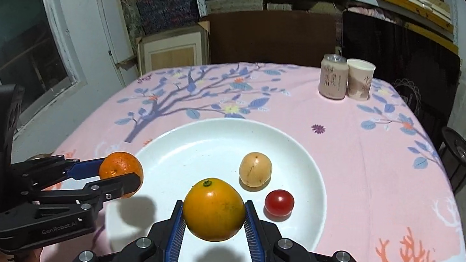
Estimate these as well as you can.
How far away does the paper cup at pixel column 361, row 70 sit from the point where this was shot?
I'd estimate 304 millimeters.
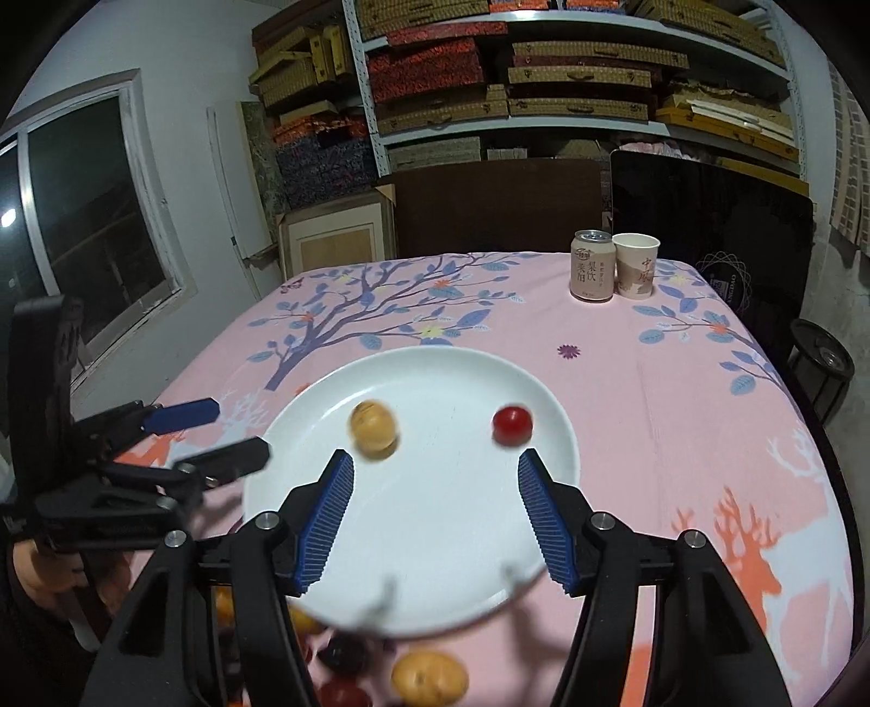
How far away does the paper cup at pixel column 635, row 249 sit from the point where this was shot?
I'd estimate 369 millimeters.
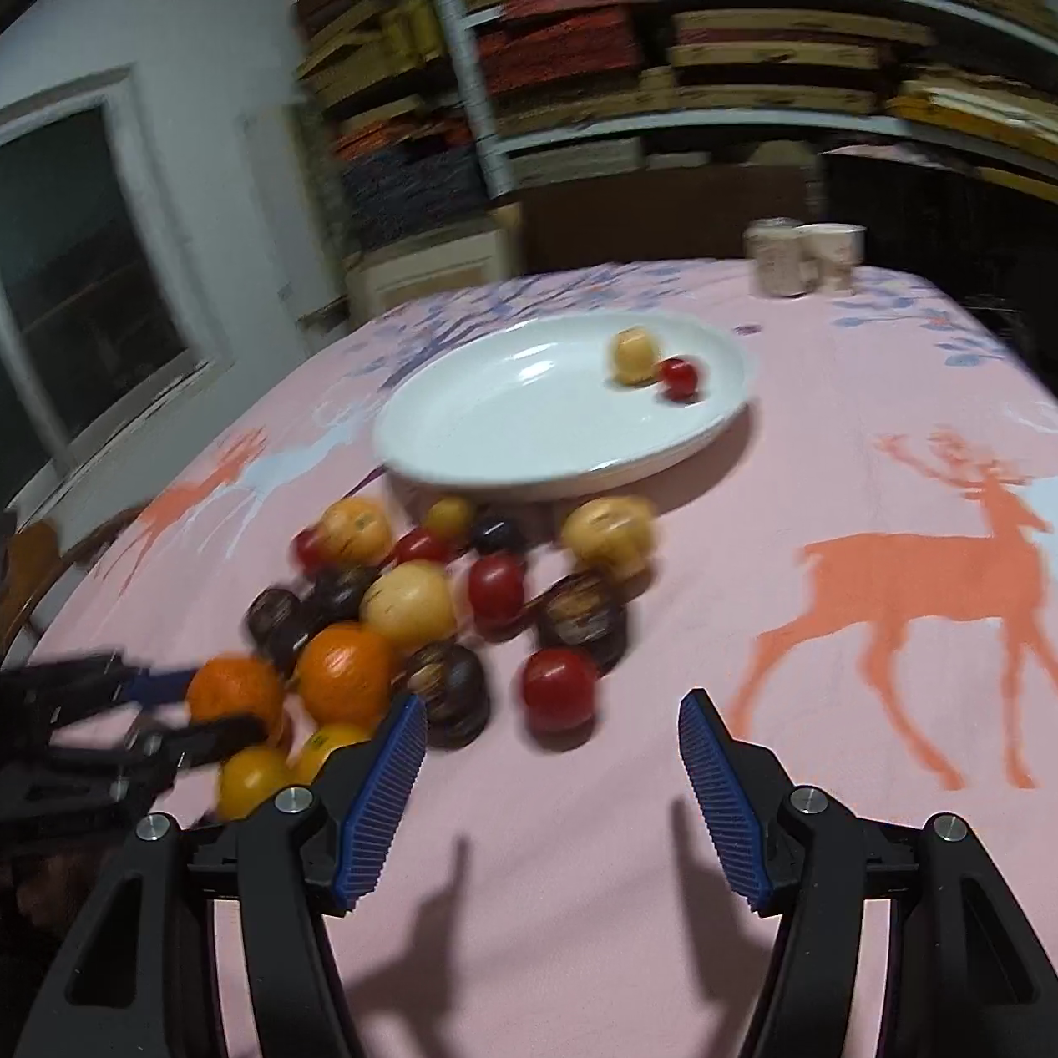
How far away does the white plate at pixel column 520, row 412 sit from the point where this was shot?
I'd estimate 359 millimeters.
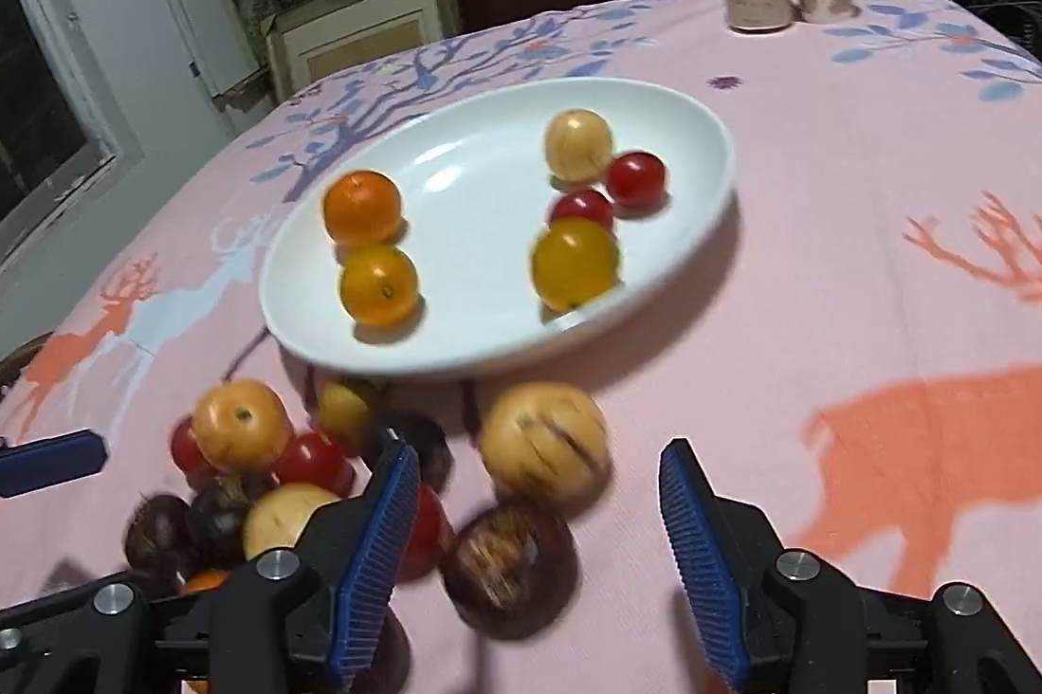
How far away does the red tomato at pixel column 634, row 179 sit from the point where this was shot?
I'd estimate 274 millimeters.
